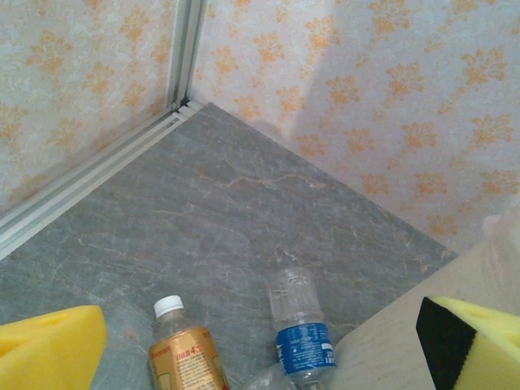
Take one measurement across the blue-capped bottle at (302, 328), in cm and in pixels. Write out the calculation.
True size ≈ 5.8 cm
Endpoints: (276, 336), (324, 323)
Size in the image = √((324 - 276)² + (336 - 323)²) = 50 px
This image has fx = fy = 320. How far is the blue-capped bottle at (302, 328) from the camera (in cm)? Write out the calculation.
Distance from the camera = focal length × true size / size in the image = 320 × 5.8 / 50 = 37.1 cm
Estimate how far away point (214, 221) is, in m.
0.486
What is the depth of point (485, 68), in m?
0.419
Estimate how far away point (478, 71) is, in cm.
42.4
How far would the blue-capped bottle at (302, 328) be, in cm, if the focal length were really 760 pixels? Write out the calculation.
Distance from the camera = focal length × true size / size in the image = 760 × 5.8 / 50 = 88.2 cm
